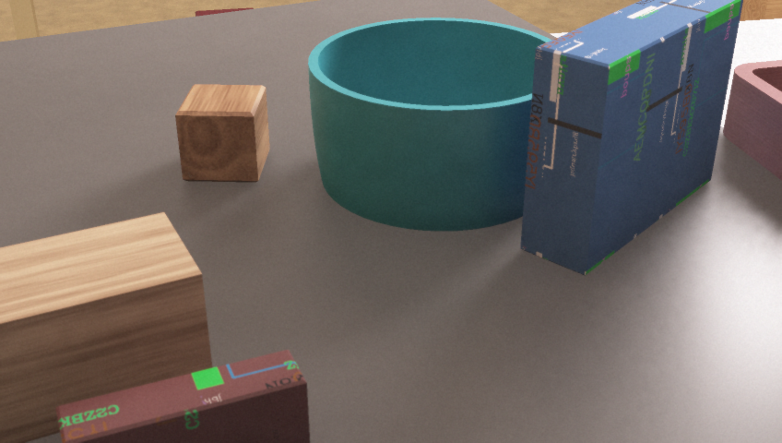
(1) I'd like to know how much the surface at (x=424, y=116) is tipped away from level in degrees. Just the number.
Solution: 90
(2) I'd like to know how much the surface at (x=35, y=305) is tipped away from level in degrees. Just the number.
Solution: 0
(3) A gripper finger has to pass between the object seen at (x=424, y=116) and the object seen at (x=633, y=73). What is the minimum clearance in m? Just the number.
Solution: 0.01
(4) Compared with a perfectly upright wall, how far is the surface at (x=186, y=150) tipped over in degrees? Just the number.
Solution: 0
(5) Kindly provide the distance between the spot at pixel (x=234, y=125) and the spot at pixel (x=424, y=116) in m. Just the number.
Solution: 0.09
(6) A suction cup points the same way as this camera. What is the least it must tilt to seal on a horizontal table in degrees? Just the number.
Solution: 61
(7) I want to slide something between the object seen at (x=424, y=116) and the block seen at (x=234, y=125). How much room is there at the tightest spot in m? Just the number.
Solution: 0.02
